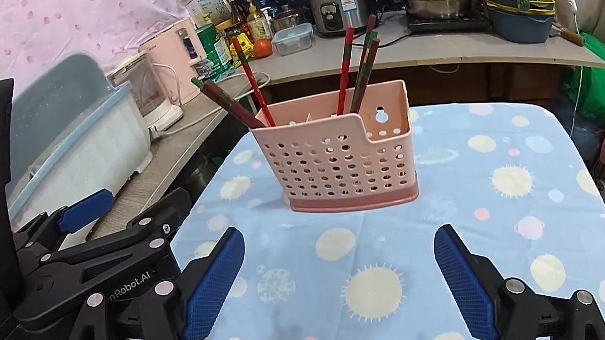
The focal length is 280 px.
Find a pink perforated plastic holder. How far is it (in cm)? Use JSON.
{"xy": [331, 163], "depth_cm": 32.4}
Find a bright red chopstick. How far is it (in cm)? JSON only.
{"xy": [238, 48], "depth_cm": 31.4}
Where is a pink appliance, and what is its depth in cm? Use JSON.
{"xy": [174, 52], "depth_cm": 66.4}
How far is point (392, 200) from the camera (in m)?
0.36
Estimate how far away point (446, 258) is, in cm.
9.8
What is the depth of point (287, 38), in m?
0.87
